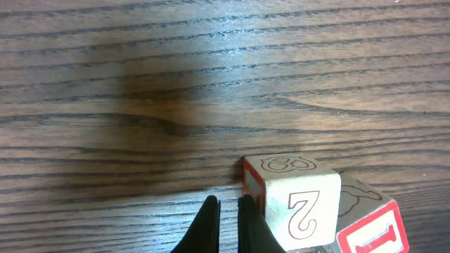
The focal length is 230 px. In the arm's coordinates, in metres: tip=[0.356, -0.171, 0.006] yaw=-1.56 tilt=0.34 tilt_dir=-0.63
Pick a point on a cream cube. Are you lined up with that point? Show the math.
Cream cube: at (292, 186)
Spot straight below the gripper: (217, 192)
Gap right in the picture: about 0.021 m
Gap up in the picture: about 0.016 m
Picture right, in the arm's axes = (cos(yaw), sin(yaw)) = (cos(-1.56), sin(-1.56)) = (0.011, -1.000)
Picture up, in the arm's axes = (-sin(yaw), cos(yaw)) = (1.000, 0.011)
Move = gap right * picture right + gap up * picture up = 0.021 * (0.011, -1.000) + 0.016 * (1.000, 0.011) = (0.016, -0.021) m
New position = tip + move = (0.356, -0.171) + (0.016, -0.021) = (0.372, -0.192) m
Distance to move = sqrt(0.016^2 + (-0.021)^2) = 0.026 m
Lined up (within 0.02 m)? 0.026 >= 0.02, so no
